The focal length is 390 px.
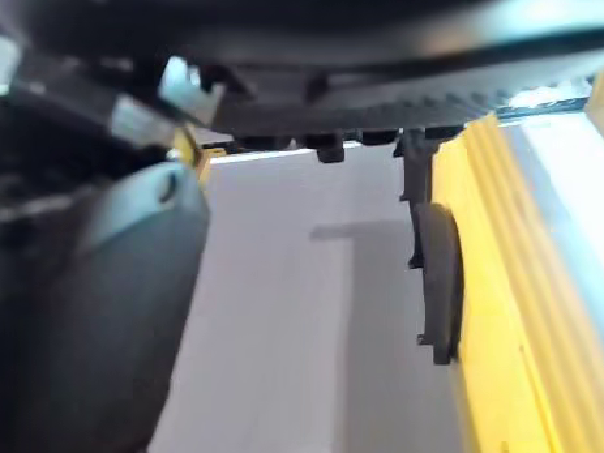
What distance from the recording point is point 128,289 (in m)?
0.067

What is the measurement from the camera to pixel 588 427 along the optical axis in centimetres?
17.6

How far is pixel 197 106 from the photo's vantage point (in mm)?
70

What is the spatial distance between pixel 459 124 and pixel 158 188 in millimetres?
59

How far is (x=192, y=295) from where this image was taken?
90mm

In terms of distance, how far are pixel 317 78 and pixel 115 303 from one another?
0.049m

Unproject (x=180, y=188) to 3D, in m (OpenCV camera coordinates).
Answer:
(-0.022, -0.007, 0.074)

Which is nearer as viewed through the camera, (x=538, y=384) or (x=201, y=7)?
(x=201, y=7)

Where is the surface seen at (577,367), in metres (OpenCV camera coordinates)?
(0.134, 0.069, 0.190)

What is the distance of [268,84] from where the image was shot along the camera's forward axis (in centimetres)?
6.3

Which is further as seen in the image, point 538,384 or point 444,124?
point 538,384

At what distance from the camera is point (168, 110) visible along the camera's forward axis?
2.64 inches

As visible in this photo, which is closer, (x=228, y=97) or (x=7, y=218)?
(x=7, y=218)

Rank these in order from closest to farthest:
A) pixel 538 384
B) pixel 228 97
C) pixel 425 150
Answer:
pixel 228 97
pixel 425 150
pixel 538 384

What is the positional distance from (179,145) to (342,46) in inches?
1.50

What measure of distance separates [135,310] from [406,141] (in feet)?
0.259

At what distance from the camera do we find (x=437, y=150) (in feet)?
0.336

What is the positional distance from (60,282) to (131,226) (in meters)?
0.014

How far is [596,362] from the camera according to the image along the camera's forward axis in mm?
189

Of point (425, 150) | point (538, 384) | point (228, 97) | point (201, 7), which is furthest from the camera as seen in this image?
point (538, 384)

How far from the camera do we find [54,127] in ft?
0.189

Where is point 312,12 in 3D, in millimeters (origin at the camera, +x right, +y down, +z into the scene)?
(1, -25, 46)

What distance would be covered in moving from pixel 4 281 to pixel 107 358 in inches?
1.06
